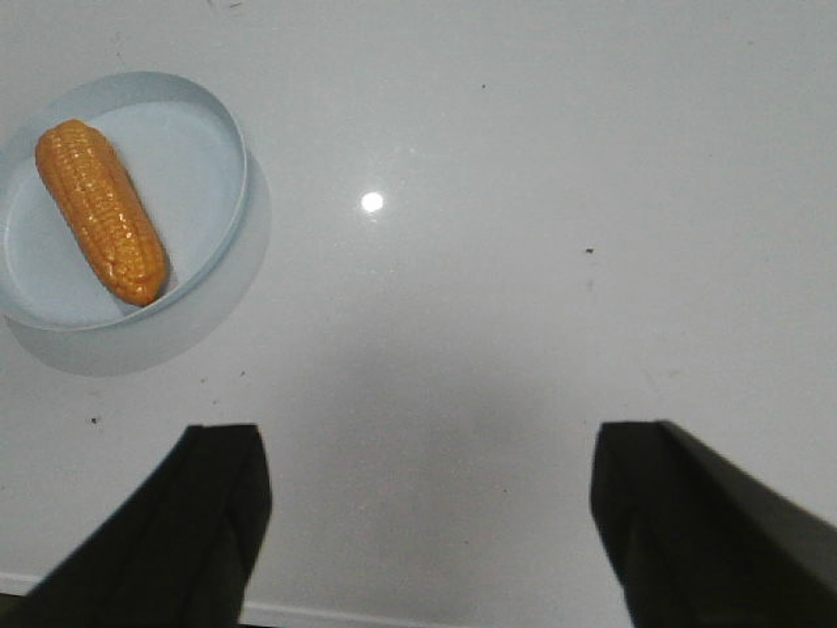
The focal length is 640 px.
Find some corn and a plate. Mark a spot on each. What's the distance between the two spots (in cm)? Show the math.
Corn: pixel (85, 177), depth: about 38.4 cm
Plate: pixel (178, 143), depth: about 43.0 cm
Gap in the image plane: about 4.9 cm
Depth gap = 43.0 - 38.4 = 4.6 cm
Total distance = sqrt(gap in the image plane^2 + depth gap^2) = sqrt(4.9^2 + 4.6^2) = 6.7 cm
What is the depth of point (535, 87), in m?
0.405
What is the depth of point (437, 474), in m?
0.327
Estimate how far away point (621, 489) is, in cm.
9.4
